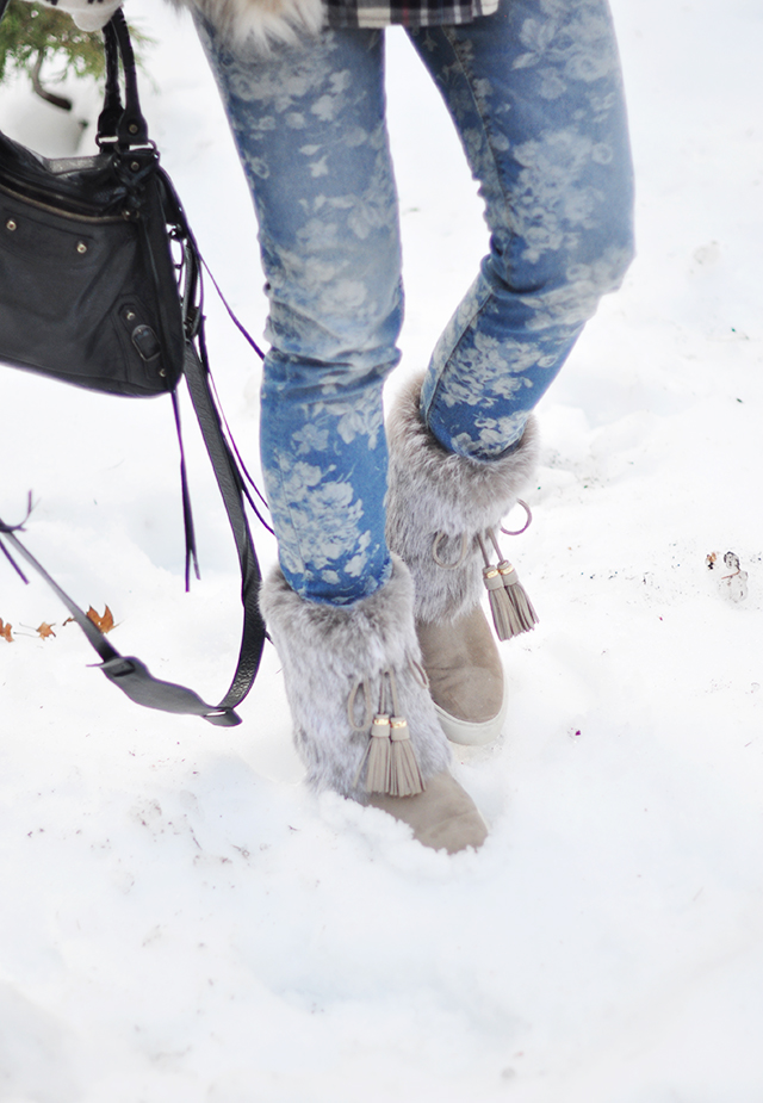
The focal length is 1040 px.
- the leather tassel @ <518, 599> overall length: 7 centimeters
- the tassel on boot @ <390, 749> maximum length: 10 centimeters
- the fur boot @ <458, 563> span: 32 centimeters
